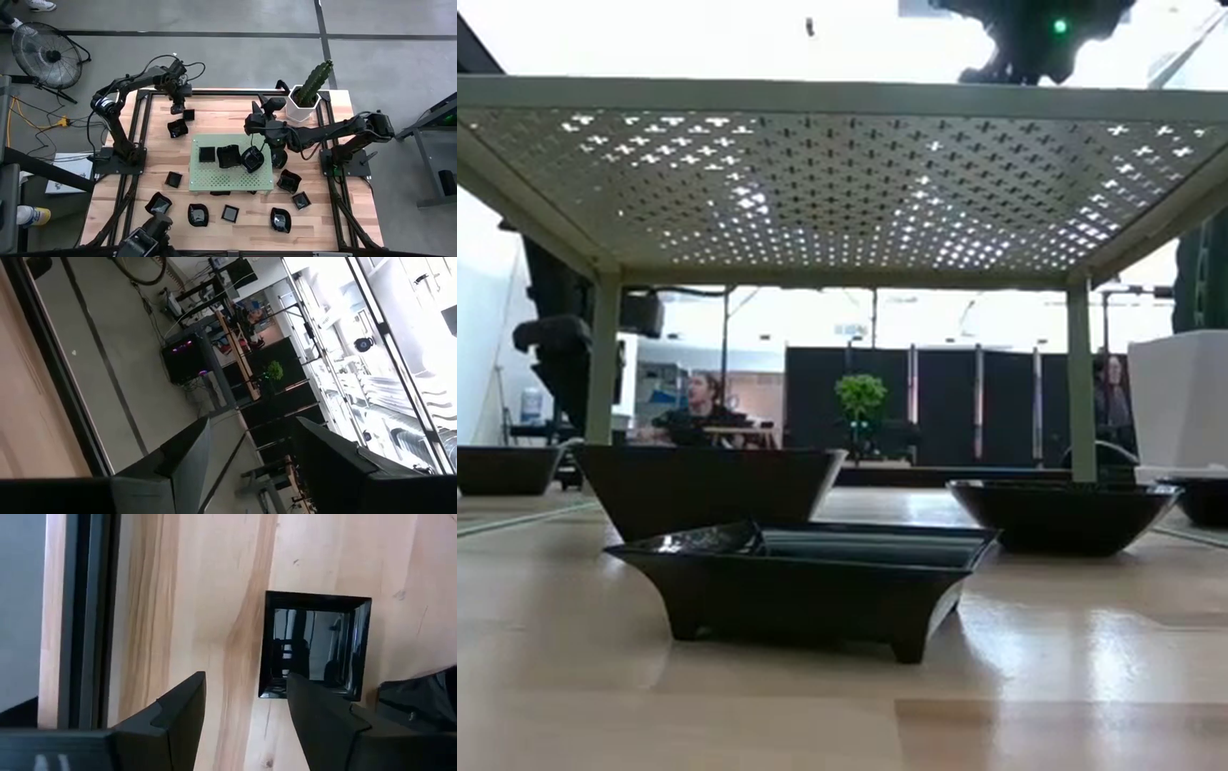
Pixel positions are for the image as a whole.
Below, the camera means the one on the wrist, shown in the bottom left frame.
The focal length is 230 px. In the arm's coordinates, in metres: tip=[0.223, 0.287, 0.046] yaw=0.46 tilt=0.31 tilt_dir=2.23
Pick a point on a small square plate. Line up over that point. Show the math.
Small square plate: pixel (313, 645)
Going straight down, the gripper lands at: (250, 671)
Offset right in the image: about 0.040 m
Offset up in the image: about 0.017 m
Image right, in the arm's axes = (cos(yaw), sin(yaw)) = (cos(0.46), sin(0.46)) = (0.896, 0.444)
Image up, in the arm's axes = (-sin(yaw), cos(yaw)) = (-0.444, 0.896)
Move = offset right * image right + offset up * image up = 0.040 * (0.896, 0.444) + 0.017 * (-0.444, 0.896) = (0.028, 0.033) m
New position = tip + move = (0.223, 0.287) + (0.028, 0.033) = (0.251, 0.320) m
Length of the move = sqrt(0.028^2 + 0.033^2) = 0.043 m
Lined up already (within 0.02 m)? 0.043 >= 0.02, so no
